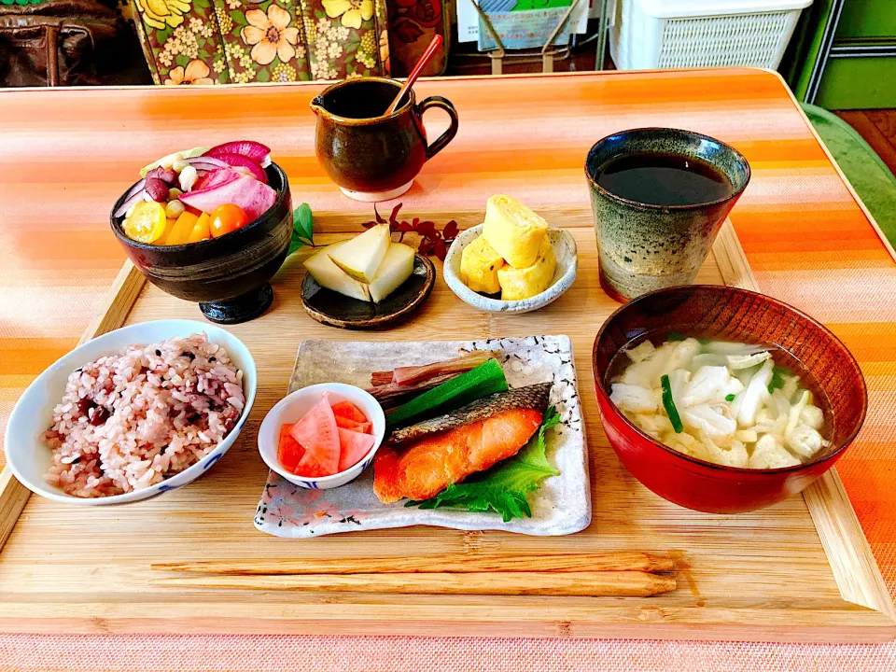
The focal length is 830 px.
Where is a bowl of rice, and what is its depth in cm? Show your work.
Pixel: (133, 413)
Edges: (9, 465), (254, 362)
Apparent size = √((254 − 9)² + (465 − 362)²) = 266 px
Real size ≈ 12.6 cm
Distance from the camera = focal length × real size / apparent size = 830 × 12.6 / 266 = 39.3 cm
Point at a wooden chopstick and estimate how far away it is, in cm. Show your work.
Pixel: (448, 582)
Edges: (153, 582), (672, 582)
Apparent size = 672 − 153 = 519 px
Real size ≈ 22.2 cm
Distance from the camera = focal length × real size / apparent size = 830 × 22.2 / 519 = 35.5 cm
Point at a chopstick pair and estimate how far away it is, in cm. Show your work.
Pixel: (440, 574)
Edges: (152, 567), (671, 578)
Apparent size = √((671 − 152)² + (578 − 567)²) = 519 px
Real size ≈ 22.5 cm
Distance from the camera = focal length × real size / apparent size = 830 × 22.5 / 519 = 36.0 cm
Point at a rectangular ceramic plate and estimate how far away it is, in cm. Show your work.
Pixel: (358, 493)
Edges: (269, 476), (582, 423)
Apparent size = √((582 − 269)² + (476 − 423)²) = 317 px
Real size ≈ 15.1 cm
Distance from the camera = focal length × real size / apparent size = 830 × 15.1 / 317 = 39.5 cm
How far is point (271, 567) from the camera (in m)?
0.364
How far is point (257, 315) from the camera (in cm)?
49.9
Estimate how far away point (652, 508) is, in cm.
38.1
